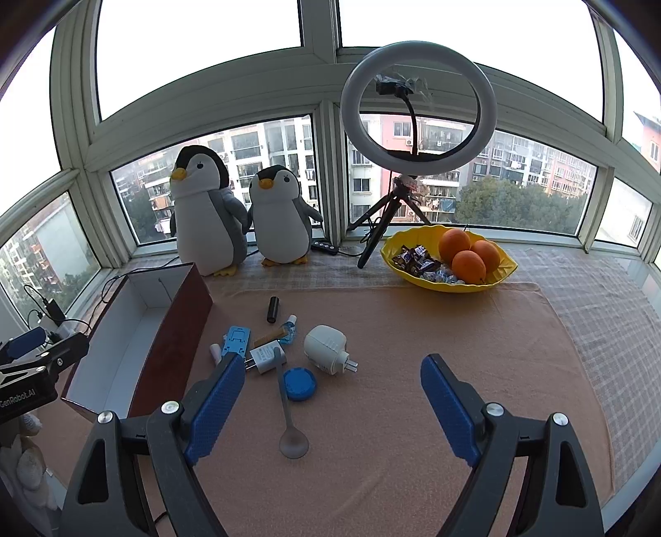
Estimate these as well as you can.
> What depth does the camera see the black cylinder @ (273, 309) at?
443 mm
> Length of the straight line joining the blue lid @ (300, 384) and the black cylinder @ (273, 309)?
160 mm
> Along the viewing direction, how far away is the white charger @ (267, 357)?
355 mm
> What is the distance between the camera and the tripod @ (393, 201)?
484 mm
> how far is pixel (340, 402) from the tripod @ (393, 201) in real life
384 mm
